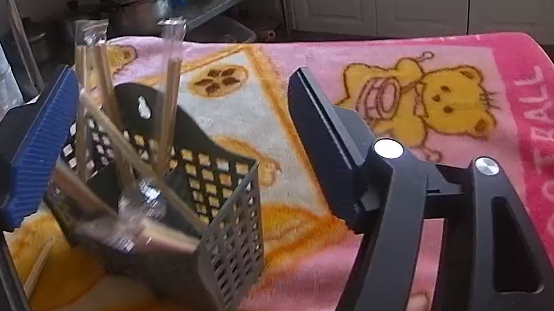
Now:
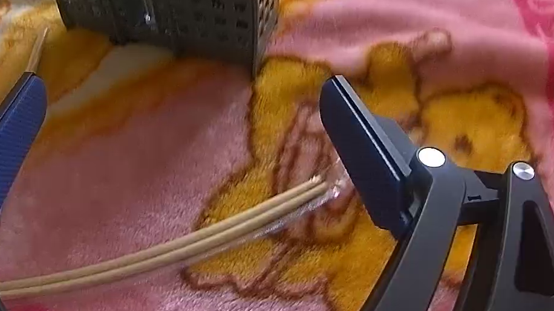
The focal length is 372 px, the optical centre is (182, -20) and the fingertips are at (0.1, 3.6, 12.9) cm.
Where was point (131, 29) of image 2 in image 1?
[121, 267]
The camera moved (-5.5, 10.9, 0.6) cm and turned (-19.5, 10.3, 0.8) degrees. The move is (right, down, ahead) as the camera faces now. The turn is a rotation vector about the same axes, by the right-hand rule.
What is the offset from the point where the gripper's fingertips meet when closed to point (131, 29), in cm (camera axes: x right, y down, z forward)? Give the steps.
In image 1: (121, 267)
Lens distortion: too large to triangulate
Depth ≈ 27.9 cm
Right of the camera = (x - centre x) * depth / focal length = (131 - 182) * 27.9 / 372 = -3.8 cm
Down from the camera = (y - centre y) * depth / focal length = (29 - (-20)) * 27.9 / 372 = 3.7 cm
From the fingertips = (right, down, depth) - fingertips = (-3.8, 3.7, 27.9) - (0.1, 3.6, 12.9) = (-3.9, 0.1, 15.0) cm
Between the fingers? no
